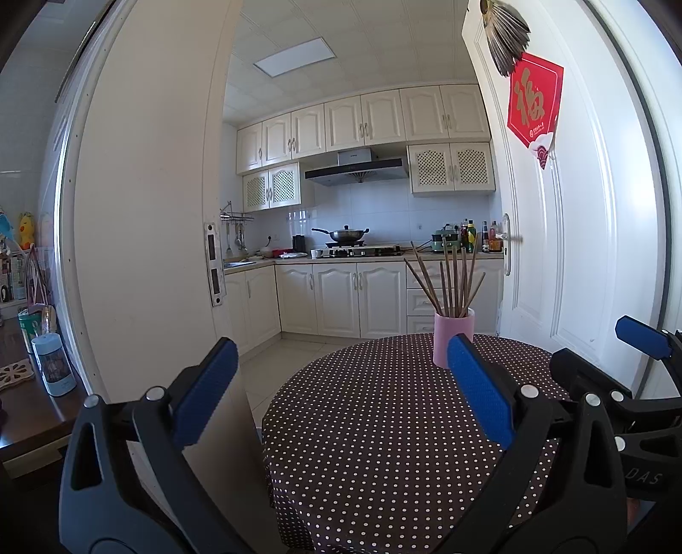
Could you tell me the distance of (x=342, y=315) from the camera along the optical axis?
7.368ft

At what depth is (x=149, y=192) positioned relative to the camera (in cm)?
27.2

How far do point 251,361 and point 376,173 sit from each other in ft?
6.27

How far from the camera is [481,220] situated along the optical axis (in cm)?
220.0

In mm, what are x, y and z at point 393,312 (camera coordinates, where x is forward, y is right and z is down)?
(2088, 408, 394)

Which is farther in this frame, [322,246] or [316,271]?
[322,246]

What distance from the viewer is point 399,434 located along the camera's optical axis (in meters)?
0.29

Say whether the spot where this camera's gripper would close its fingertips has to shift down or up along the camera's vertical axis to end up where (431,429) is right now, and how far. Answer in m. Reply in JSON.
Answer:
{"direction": "down", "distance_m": 0.190}

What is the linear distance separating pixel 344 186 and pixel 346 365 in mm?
2338

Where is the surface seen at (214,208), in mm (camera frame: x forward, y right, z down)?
(410, -222, -96)

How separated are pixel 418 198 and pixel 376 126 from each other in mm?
785

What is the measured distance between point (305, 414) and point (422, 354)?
288 millimetres

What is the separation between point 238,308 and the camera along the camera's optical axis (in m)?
1.91

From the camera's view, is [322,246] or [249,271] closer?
[249,271]

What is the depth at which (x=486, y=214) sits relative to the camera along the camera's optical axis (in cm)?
217.4

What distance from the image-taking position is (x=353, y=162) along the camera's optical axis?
2.24m

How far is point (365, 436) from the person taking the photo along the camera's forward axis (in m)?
0.30

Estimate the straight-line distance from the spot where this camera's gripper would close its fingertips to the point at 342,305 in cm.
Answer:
212.2

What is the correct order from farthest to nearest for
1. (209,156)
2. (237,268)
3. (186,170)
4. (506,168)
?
(237,268)
(506,168)
(209,156)
(186,170)

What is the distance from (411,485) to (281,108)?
287.8cm

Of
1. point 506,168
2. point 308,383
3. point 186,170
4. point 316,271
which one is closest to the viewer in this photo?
point 186,170

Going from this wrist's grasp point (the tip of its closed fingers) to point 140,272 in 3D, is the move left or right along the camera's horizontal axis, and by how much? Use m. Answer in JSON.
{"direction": "left", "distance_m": 0.256}

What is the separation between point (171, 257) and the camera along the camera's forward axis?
317 mm

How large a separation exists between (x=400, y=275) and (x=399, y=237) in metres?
0.60

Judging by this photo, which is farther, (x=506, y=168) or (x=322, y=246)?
(x=322, y=246)

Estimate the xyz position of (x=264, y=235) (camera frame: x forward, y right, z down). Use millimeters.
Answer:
(3040, -931, -334)

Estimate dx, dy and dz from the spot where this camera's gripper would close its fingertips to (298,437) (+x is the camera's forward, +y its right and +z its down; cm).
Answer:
(17.0, -6.0, 20.2)
